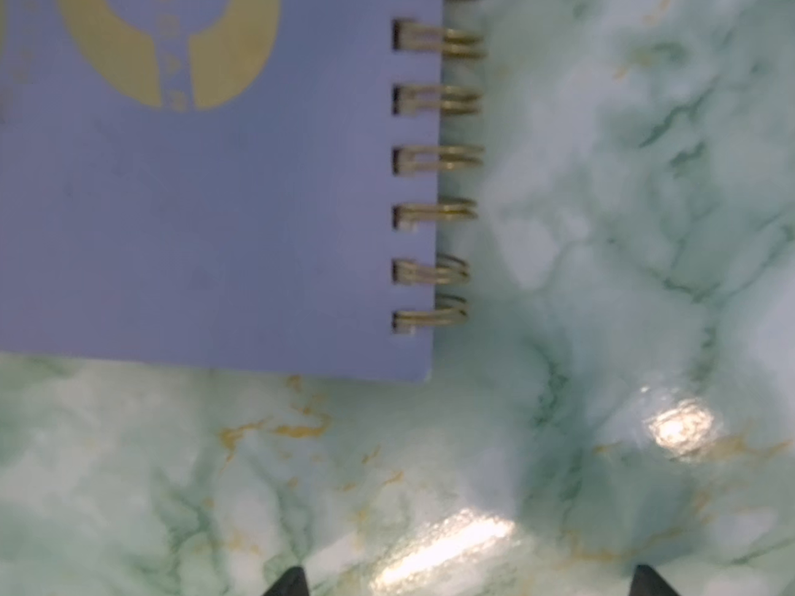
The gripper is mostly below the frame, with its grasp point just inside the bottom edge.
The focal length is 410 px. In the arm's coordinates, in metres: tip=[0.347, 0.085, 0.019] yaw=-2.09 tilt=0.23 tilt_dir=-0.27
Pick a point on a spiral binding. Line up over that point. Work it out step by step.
Spiral binding: pixel (416, 37)
Going straight down, the gripper lands at: (462, 561)
Error right in the image ≈ -0.009 m
Error up in the image ≈ 0.105 m
Image right, in the arm's axes = (cos(yaw), sin(yaw)) = (cos(-2.09), sin(-2.09)) = (-0.496, -0.868)
Image up, in the arm's axes = (-sin(yaw), cos(yaw)) = (0.868, -0.496)
Move = error right * image right + error up * image up = -0.009 * (-0.496, -0.868) + 0.105 * (0.868, -0.496) = (0.096, -0.044) m
New position = tip + move = (0.347, 0.085) + (0.096, -0.044) = (0.443, 0.041) m
Distance to move = sqrt(0.096^2 + (-0.044)^2) = 0.106 m
Lined up to begin with (within 0.02 m)? 0.106 >= 0.02, so no
